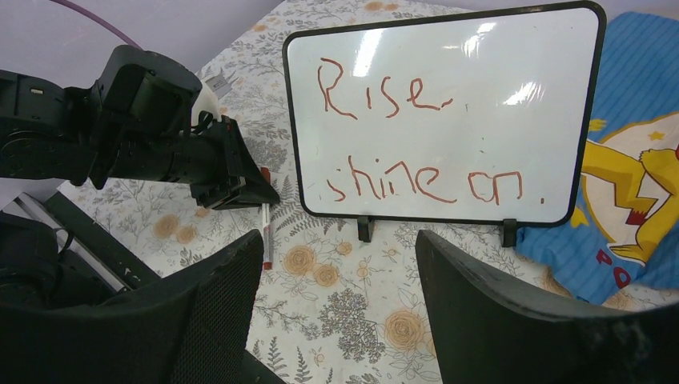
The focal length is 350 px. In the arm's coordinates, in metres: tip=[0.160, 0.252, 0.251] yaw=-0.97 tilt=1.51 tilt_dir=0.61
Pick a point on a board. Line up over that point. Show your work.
Board: pixel (439, 103)
Where the gripper would land: (392, 356)
Offset right in the picture ≈ 0.077 m
Offset up in the picture ≈ 0.206 m
Picture right, in the arm's axes = (cos(yaw), sin(yaw)) = (cos(-0.97), sin(-0.97)) = (0.565, -0.825)
Picture up, in the arm's axes = (-sin(yaw), cos(yaw)) = (0.825, 0.565)
Move = offset right · picture right + offset up · picture up = 0.077 · (0.565, -0.825) + 0.206 · (0.825, 0.565) = (0.213, 0.053) m
Goal = tip + move = (0.160, 0.252) + (0.213, 0.053) = (0.373, 0.305) m
Length of the move = √(0.213² + 0.053²) = 0.219 m
Lined up before moving (within 0.02 m)? 0.219 ≥ 0.02, so no
